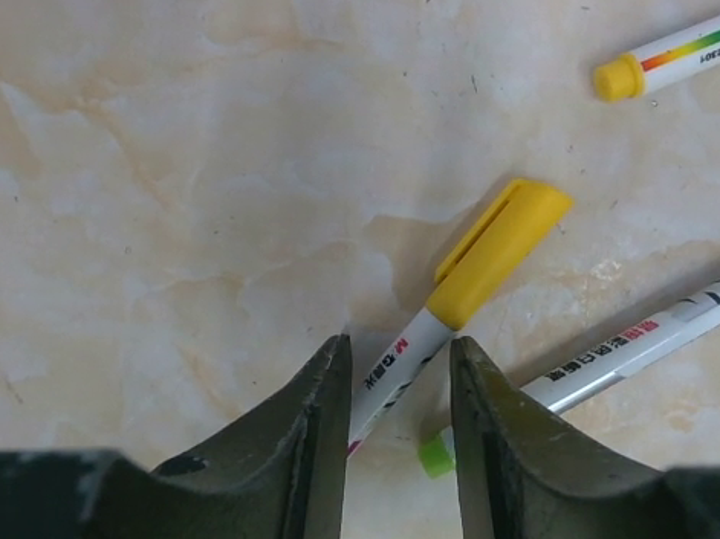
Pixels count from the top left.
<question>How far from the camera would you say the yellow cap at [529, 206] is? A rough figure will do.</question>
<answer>roughly 0.14 metres</answer>
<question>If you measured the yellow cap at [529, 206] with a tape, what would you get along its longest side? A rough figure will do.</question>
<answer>roughly 0.04 metres</answer>
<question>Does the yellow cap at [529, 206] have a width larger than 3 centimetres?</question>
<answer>no</answer>
